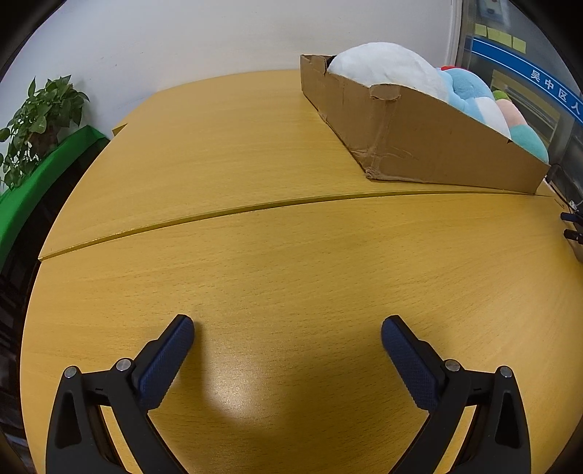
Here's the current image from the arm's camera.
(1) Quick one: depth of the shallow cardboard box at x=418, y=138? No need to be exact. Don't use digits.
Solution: sixteen centimetres
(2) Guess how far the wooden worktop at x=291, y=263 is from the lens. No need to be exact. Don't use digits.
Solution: fifteen centimetres
